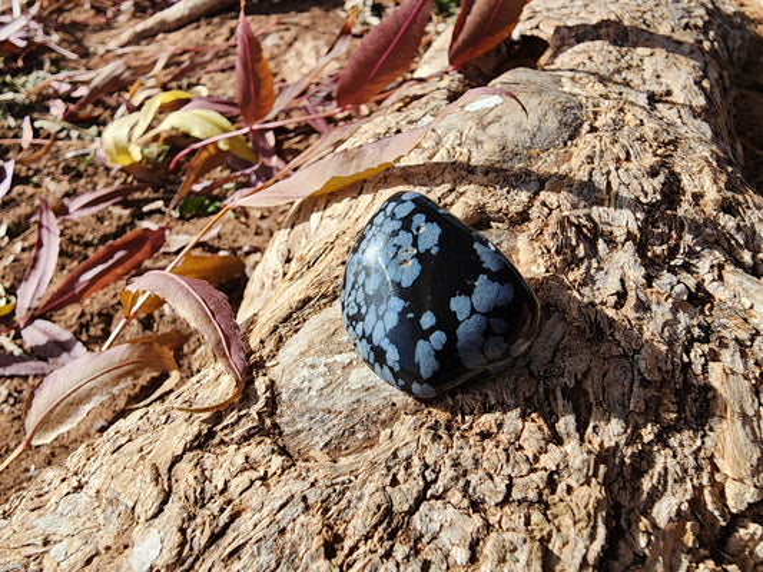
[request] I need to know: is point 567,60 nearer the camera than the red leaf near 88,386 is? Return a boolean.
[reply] False
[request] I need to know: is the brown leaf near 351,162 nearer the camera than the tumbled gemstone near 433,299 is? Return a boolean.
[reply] False
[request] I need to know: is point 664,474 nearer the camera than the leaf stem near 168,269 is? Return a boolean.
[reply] True
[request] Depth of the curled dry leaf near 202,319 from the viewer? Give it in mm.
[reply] 150 millimeters
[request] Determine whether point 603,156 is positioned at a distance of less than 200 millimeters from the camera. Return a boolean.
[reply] True
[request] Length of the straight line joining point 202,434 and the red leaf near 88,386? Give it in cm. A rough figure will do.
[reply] 3 centimeters
